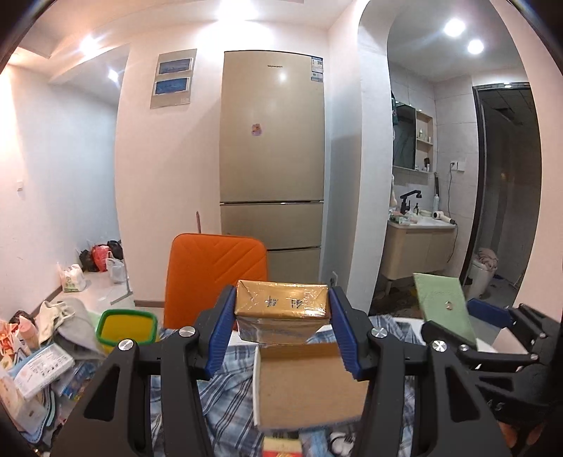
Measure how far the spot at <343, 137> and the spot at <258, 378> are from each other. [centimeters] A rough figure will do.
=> 140 centimeters
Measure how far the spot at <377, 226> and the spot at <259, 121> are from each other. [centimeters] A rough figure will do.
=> 91 centimeters
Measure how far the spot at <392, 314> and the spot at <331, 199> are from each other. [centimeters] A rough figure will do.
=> 111 centimeters
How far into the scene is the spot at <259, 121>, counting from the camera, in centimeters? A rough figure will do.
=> 91 centimeters
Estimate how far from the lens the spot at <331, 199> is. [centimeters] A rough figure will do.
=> 155 centimeters
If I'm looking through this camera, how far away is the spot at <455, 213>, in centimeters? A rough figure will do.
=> 149 centimeters
